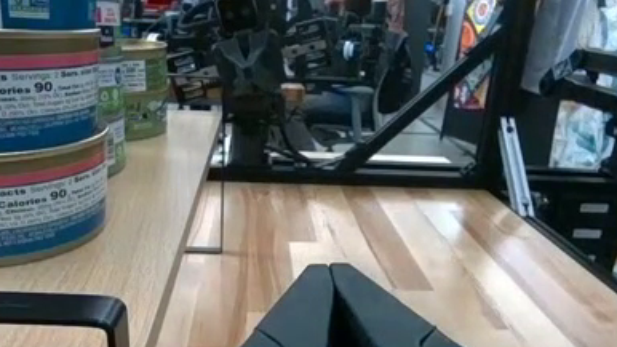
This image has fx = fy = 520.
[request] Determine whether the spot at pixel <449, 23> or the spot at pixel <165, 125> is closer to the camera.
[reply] The spot at pixel <165, 125>.
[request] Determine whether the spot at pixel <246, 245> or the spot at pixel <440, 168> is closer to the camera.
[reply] The spot at pixel <246, 245>.
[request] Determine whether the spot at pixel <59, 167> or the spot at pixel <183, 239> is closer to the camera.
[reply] The spot at pixel <59, 167>.
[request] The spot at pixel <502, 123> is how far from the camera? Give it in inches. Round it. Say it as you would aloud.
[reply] Thirty inches.
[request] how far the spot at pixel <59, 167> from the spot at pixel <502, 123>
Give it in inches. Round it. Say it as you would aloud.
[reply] Twenty-eight inches.
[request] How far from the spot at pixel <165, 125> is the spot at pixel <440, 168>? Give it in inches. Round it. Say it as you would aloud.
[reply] Twenty-one inches.
